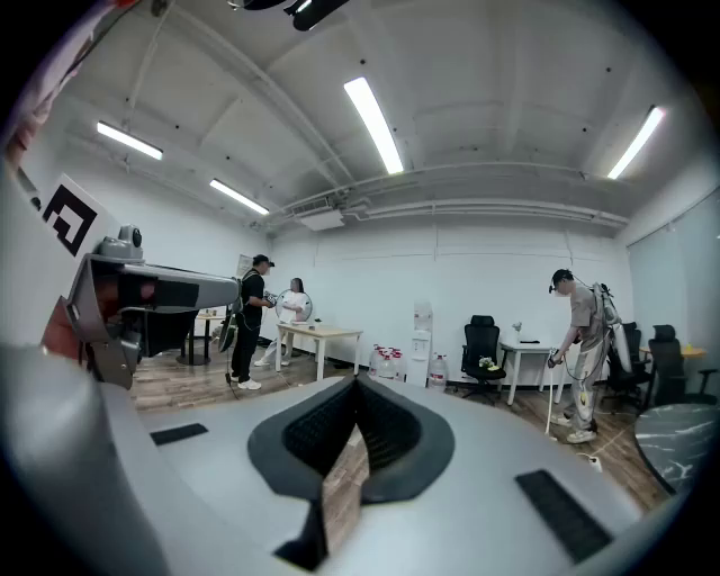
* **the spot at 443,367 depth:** 2.2 metres
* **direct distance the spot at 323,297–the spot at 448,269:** 2.4 metres
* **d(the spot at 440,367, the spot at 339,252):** 2.8 metres
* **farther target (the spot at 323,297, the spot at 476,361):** The spot at 323,297
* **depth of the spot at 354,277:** 3.2 metres
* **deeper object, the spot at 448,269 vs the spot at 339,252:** The spot at 339,252
